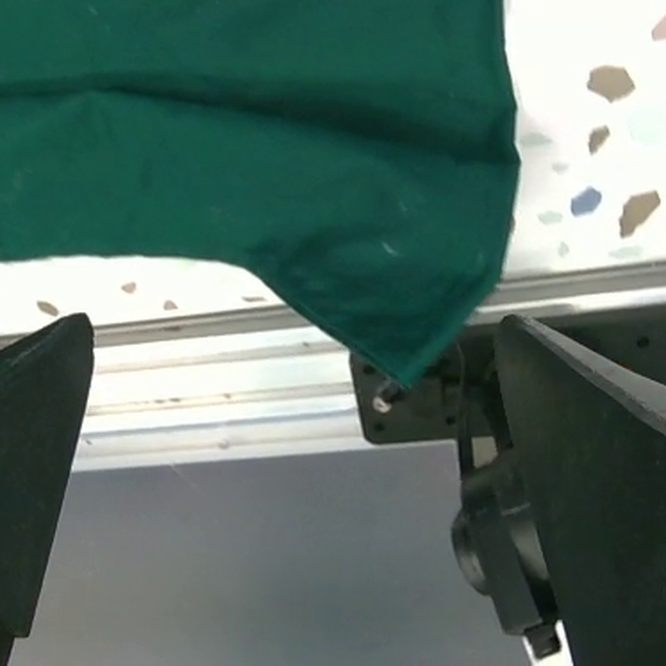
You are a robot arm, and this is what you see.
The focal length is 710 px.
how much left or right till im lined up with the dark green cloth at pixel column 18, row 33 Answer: 125 mm to the left
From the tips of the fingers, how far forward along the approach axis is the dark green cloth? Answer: 193 mm
